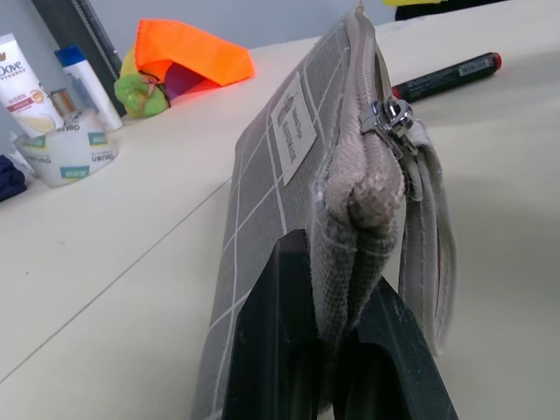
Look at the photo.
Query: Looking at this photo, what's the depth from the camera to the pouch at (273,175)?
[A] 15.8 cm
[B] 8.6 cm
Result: A
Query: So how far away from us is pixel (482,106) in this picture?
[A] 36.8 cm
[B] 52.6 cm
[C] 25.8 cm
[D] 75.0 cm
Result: C
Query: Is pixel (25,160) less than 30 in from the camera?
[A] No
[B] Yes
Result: B
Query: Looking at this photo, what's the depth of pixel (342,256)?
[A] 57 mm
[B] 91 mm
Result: A
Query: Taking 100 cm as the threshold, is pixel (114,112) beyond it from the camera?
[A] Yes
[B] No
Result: B
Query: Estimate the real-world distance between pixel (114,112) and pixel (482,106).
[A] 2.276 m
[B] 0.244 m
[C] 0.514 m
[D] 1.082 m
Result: C
